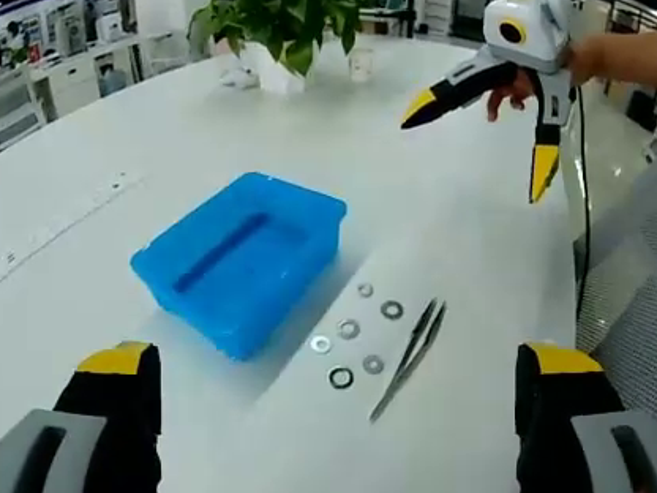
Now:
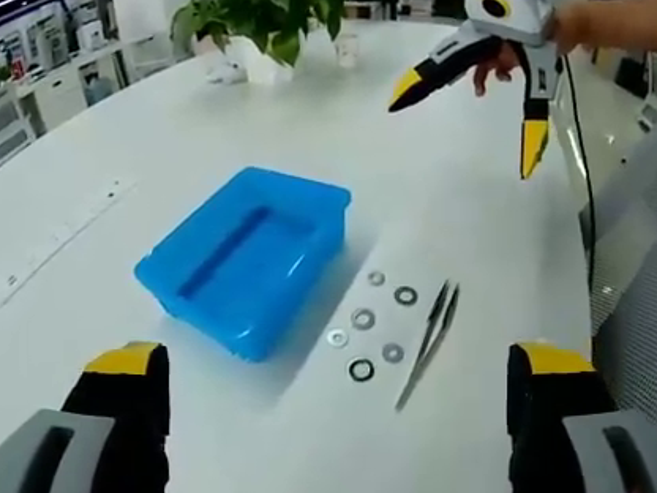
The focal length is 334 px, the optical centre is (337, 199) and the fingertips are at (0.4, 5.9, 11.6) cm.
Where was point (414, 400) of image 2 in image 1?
[390, 411]
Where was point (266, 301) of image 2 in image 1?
[256, 303]
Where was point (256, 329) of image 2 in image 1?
[243, 329]
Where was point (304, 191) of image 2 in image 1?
[302, 200]
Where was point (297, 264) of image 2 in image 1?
[289, 270]
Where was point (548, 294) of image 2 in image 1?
[545, 319]
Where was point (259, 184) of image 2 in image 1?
[260, 189]
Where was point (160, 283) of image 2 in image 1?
[155, 276]
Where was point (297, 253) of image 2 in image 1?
[290, 260]
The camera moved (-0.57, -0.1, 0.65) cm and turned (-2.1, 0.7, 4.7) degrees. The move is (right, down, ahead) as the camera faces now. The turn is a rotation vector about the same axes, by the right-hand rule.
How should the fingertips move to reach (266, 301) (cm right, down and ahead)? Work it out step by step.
In image 1: (256, 303)
Lens distortion: small
With the camera's turn undone = (256, 303) rotated by (2.1, -0.7, -4.7) degrees = (261, 296)
Disparity in x = 261 − 266 = -5 px, too small to triangulate
Depth by eye ≈ 20.6 cm
Right of the camera ≈ -4.6 cm
Down from the camera ≈ 6.6 cm
Offset = (right, down, depth) − fingertips = (-4.6, 6.6, 20.6) − (0.4, 5.9, 11.6) = (-5.0, 0.7, 9.0) cm
Is that point where the fingertips would close? no
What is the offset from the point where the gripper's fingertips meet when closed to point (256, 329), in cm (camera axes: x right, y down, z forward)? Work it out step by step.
In image 1: (243, 329)
Lens distortion: too large to triangulate
Depth by eye ≈ 19.8 cm
Right of the camera ≈ -5.1 cm
Down from the camera ≈ 8.3 cm
Offset = (right, down, depth) − fingertips = (-5.1, 8.3, 19.8) − (0.4, 5.9, 11.6) = (-5.5, 2.4, 8.2) cm
Is that point where the fingertips would close? no
